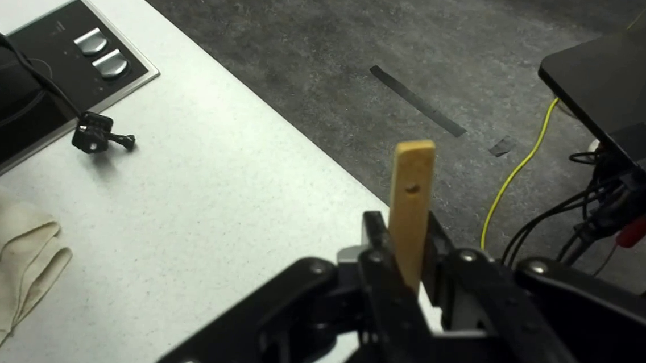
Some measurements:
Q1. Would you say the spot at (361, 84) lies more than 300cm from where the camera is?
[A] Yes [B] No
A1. B

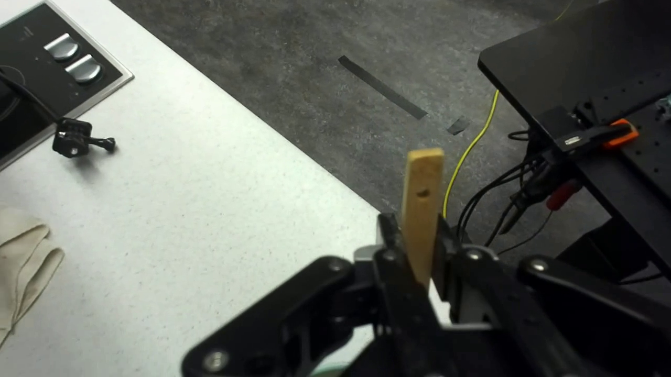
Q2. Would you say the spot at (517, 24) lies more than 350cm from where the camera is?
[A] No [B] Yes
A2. A

